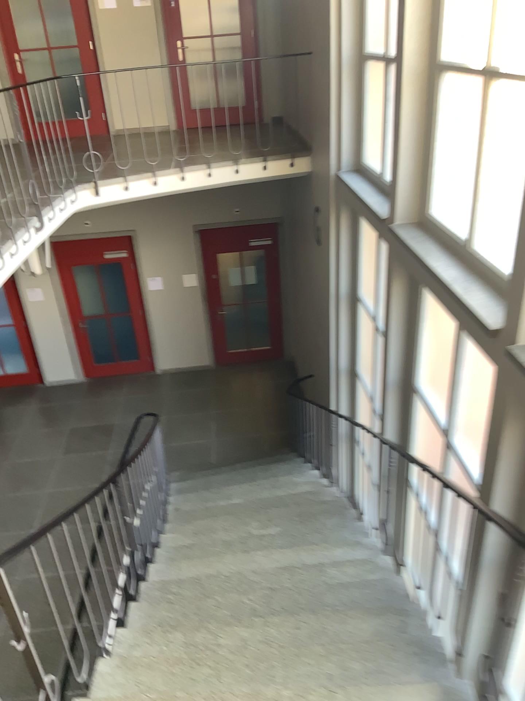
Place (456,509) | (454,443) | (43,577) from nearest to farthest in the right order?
(43,577)
(456,509)
(454,443)

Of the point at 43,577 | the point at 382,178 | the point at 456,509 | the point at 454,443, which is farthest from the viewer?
the point at 382,178

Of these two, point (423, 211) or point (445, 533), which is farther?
point (423, 211)

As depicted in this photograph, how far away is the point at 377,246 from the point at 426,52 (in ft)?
4.41

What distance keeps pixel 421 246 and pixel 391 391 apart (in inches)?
54.4

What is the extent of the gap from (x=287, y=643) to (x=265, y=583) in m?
0.74

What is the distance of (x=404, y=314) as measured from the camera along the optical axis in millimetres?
4004

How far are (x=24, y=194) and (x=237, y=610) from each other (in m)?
3.17

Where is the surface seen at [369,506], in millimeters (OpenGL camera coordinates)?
(814, -1217, -4531)

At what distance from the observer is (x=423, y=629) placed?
9.23 ft

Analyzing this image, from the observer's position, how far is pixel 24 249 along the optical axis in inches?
165

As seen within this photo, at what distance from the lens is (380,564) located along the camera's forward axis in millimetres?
3725

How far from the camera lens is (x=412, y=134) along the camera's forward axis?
344 centimetres

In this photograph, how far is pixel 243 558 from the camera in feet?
13.2

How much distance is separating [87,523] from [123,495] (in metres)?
0.60

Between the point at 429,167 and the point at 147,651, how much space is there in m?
3.09

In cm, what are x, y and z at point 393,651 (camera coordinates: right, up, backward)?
(60, -138, -269)

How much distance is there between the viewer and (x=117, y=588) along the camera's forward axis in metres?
3.14

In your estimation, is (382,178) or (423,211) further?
(382,178)

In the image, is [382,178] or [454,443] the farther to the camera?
[382,178]

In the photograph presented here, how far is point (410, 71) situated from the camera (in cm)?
332

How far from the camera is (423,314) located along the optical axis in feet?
12.4

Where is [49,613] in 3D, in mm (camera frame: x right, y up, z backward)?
(-811, -1001, -2223)
